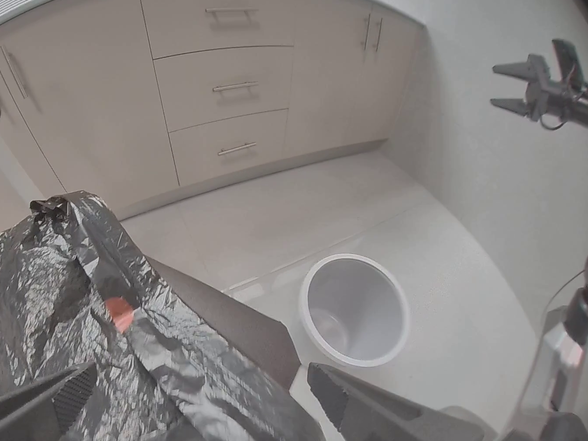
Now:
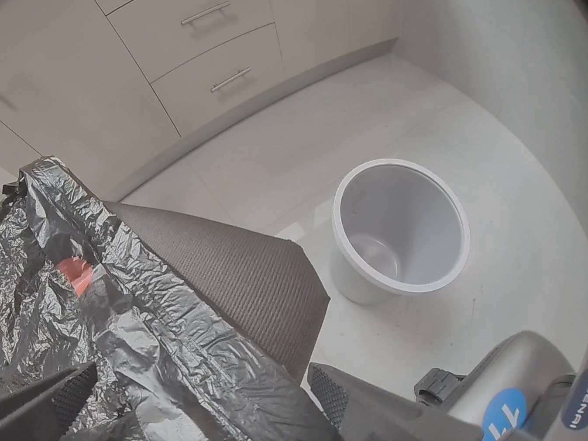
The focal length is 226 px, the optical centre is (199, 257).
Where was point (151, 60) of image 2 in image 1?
[177, 112]
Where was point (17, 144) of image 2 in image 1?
[30, 145]
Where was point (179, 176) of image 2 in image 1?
[167, 220]
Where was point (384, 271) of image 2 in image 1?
[334, 344]
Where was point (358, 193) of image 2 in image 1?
[324, 276]
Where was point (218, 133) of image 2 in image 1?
[212, 190]
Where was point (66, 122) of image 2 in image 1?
[83, 142]
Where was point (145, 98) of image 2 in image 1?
[160, 143]
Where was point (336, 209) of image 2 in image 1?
[304, 287]
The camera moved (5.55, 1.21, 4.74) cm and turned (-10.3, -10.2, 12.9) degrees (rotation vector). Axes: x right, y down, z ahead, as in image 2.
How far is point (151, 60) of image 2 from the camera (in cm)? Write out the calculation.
In image 1: (177, 112)
Lens distortion: too large to triangulate
Depth by eye ≈ 48.0 cm
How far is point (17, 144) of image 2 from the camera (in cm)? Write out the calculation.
In image 1: (30, 145)
Lens distortion: too large to triangulate
Depth by eye ≈ 48.1 cm
